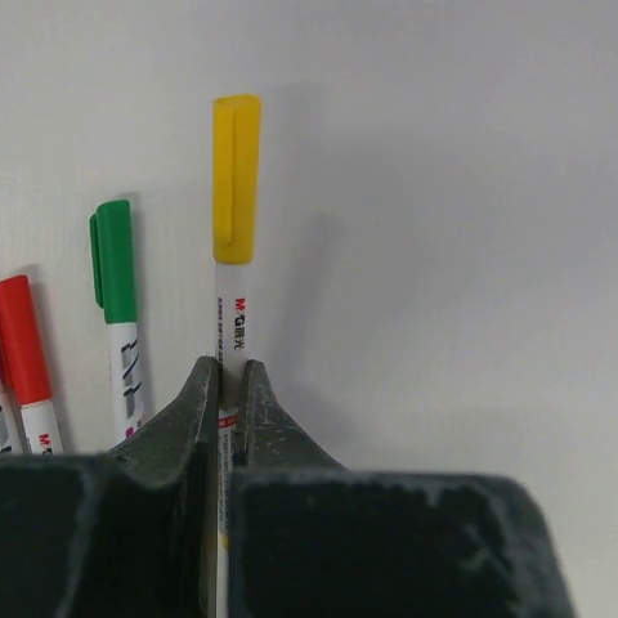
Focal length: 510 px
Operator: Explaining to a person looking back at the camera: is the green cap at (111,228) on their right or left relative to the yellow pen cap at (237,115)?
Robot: Right.
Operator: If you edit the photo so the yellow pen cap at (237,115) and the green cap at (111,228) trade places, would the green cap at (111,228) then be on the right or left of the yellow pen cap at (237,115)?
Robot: Right.
